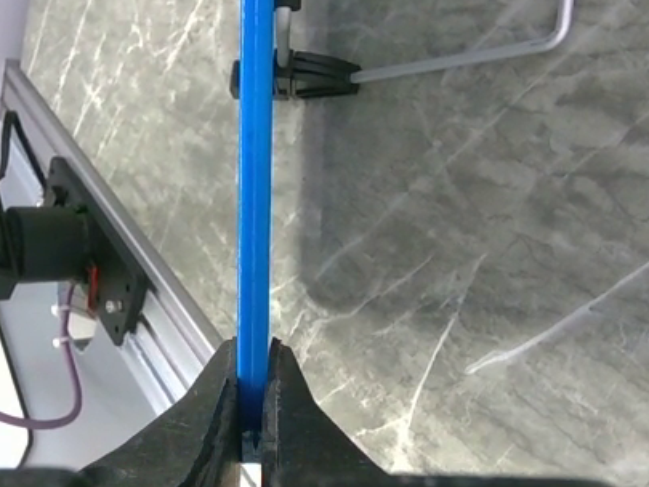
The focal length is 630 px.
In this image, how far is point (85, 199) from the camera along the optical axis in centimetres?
52.0

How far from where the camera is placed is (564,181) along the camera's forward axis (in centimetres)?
22.9

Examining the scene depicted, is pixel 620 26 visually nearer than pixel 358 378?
Yes

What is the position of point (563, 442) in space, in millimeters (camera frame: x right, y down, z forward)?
(86, 72, 229)

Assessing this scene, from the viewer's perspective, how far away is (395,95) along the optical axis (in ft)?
0.934

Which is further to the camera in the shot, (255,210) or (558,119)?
(558,119)

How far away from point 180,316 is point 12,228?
0.156 metres

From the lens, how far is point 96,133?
52.0cm

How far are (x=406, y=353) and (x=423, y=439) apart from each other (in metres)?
0.038

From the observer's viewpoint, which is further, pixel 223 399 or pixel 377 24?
pixel 377 24

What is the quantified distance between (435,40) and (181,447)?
0.227m

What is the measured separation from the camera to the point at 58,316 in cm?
58.3

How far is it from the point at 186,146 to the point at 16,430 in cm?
47.1

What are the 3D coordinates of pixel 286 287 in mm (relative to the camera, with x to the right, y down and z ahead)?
(-21, 24, 342)

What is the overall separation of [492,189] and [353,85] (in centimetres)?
9.0

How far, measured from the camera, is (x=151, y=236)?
0.454 m

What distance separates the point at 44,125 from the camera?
1.983ft

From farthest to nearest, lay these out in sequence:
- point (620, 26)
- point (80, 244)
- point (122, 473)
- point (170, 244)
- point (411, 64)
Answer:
point (80, 244), point (170, 244), point (411, 64), point (620, 26), point (122, 473)

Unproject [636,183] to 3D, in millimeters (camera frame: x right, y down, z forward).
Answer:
(101, -19, 211)

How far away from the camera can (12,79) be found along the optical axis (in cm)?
67.5

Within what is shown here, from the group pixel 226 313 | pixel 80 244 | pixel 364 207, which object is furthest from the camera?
pixel 80 244

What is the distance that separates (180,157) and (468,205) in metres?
0.229

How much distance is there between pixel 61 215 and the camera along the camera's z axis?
49.3 centimetres
